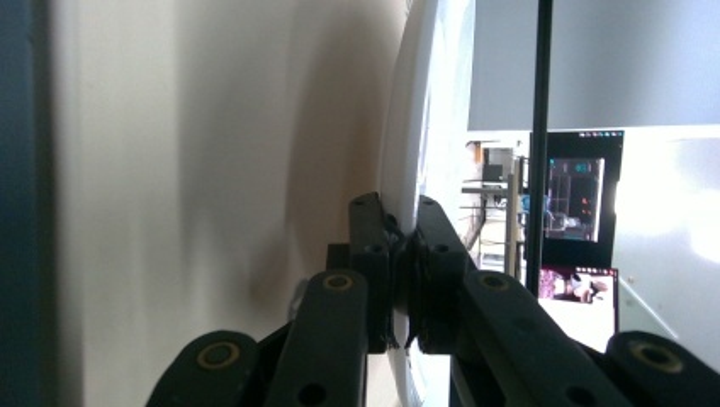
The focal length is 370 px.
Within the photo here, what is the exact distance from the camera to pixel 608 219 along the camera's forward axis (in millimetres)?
1656

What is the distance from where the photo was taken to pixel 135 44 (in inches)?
2.93

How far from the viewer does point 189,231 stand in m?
0.090

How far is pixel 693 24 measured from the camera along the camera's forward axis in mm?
1321

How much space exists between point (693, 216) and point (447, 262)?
284.2cm

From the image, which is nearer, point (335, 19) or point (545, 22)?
point (335, 19)

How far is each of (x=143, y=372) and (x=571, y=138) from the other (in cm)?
195.1

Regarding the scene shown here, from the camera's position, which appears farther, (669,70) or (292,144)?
(669,70)

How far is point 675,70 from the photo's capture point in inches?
54.86

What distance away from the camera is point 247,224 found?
0.109m

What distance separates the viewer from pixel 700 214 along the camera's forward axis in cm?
213.4

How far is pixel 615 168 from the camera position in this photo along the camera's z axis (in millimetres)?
1638

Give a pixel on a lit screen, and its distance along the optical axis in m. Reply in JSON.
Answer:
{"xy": [576, 199], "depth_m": 1.698}

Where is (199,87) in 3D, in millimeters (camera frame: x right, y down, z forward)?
(-39, -28, 90)

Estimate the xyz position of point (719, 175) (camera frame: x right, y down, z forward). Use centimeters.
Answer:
(201.4, -15.4, 205.6)

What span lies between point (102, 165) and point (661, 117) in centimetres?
191.5

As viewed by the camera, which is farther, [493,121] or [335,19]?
[493,121]

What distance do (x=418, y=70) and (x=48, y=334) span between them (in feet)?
0.303
